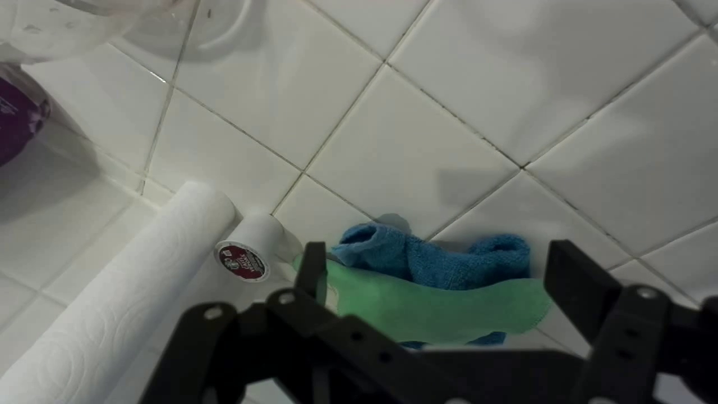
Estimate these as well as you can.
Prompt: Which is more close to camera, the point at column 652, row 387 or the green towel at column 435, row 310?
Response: The point at column 652, row 387

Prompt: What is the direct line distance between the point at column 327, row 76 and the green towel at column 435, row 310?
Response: 17.8 cm

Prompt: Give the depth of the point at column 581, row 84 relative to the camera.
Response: 22.2 cm

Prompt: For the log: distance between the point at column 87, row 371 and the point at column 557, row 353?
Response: 26.0 cm

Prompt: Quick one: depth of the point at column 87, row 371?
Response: 24.1 cm

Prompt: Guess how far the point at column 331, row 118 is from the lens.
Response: 27.8 cm

